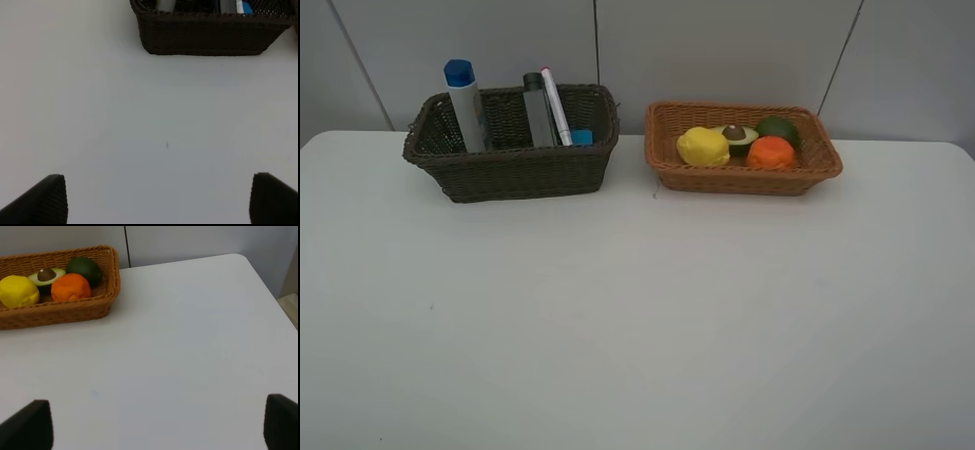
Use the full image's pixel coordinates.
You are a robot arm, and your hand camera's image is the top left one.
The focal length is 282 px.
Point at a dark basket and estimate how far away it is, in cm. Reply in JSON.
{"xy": [205, 35], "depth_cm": 47.8}
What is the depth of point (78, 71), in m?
0.482
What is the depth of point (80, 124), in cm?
41.7
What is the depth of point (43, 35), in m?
0.529
